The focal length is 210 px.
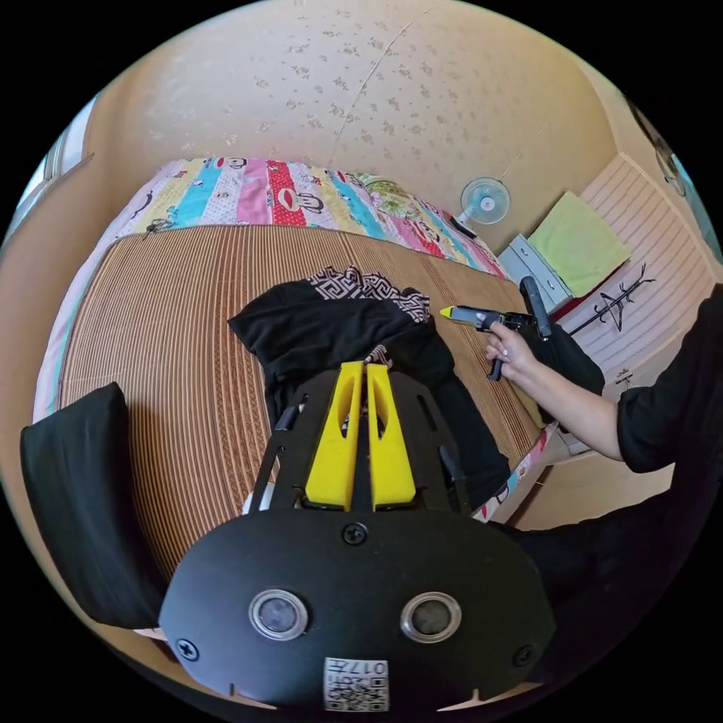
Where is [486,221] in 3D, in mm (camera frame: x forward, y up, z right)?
(1255, 1144, 954)

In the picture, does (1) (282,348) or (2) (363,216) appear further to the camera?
(2) (363,216)

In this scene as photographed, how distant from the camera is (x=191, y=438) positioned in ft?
0.83

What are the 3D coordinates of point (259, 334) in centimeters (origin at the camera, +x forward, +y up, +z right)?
(36.1, 6.3, -19.2)

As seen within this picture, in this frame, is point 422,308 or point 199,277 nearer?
point 199,277

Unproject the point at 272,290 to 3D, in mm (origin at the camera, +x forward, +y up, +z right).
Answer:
(408, 166, -194)

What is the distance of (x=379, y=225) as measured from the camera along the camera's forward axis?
81.7cm

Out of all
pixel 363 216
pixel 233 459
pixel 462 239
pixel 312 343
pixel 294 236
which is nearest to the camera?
pixel 233 459

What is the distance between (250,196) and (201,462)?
0.89m

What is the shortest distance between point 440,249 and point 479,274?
279mm

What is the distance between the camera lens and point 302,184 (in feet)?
2.48

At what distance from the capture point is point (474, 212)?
1.23m

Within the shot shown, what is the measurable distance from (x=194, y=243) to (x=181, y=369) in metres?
0.38

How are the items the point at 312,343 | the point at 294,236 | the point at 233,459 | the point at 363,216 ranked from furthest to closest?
the point at 363,216
the point at 294,236
the point at 312,343
the point at 233,459

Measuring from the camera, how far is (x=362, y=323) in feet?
1.50

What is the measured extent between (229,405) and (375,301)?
1.286ft

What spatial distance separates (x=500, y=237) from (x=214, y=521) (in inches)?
120.05

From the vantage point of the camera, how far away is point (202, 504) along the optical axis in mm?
218

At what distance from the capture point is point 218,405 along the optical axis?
0.30 meters

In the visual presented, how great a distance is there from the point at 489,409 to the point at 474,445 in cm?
16.0

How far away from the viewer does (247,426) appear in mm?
306

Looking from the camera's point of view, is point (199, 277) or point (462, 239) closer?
point (199, 277)

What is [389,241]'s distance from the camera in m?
0.76
